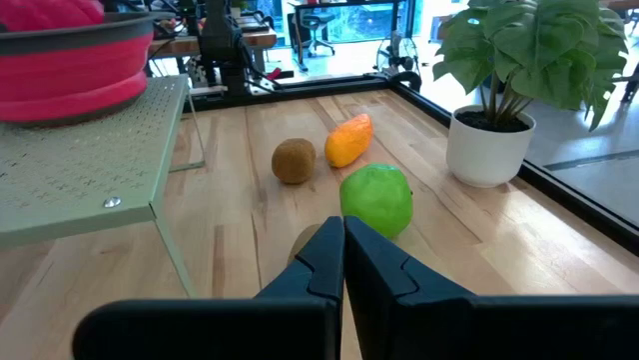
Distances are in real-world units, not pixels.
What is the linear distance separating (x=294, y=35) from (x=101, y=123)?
444.7cm

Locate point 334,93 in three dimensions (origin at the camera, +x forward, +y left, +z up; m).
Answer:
(0.769, -0.042, 0.200)

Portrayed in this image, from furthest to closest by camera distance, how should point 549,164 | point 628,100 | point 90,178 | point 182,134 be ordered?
point 628,100 > point 549,164 > point 182,134 > point 90,178

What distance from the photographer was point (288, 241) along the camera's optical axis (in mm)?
352

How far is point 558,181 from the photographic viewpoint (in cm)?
39.4

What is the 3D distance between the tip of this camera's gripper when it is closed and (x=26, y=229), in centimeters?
18.0

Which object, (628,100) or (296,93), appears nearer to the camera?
(296,93)

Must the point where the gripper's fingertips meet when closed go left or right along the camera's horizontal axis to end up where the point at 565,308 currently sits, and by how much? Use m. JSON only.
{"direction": "right", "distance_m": 0.017}

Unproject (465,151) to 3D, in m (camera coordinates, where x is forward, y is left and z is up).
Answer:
(0.398, -0.183, 0.033)

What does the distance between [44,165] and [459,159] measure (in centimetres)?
42.1

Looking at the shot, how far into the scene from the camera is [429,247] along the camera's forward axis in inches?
13.15

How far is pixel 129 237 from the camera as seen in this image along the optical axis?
36.6 centimetres

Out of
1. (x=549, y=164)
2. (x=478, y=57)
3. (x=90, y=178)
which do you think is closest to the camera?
(x=90, y=178)

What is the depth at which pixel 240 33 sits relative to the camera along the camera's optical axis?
678 mm

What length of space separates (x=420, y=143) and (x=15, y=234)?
0.499 m

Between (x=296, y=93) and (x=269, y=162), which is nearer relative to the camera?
(x=269, y=162)

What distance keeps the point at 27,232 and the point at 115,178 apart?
0.177 ft

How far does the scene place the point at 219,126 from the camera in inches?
25.03

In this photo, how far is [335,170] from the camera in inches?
18.65

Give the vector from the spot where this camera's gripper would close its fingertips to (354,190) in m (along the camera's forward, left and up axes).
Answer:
(0.211, -0.027, 0.006)

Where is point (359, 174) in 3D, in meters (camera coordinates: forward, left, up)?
(0.328, -0.043, 0.004)

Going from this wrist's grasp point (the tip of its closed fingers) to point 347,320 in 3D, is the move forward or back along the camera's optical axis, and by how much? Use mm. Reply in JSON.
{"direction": "forward", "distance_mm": 159}

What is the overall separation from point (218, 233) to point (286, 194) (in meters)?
0.102

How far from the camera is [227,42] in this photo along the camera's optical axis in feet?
2.102

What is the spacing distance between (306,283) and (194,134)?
59.8cm

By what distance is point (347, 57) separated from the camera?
430.4 cm

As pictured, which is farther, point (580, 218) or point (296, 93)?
point (296, 93)
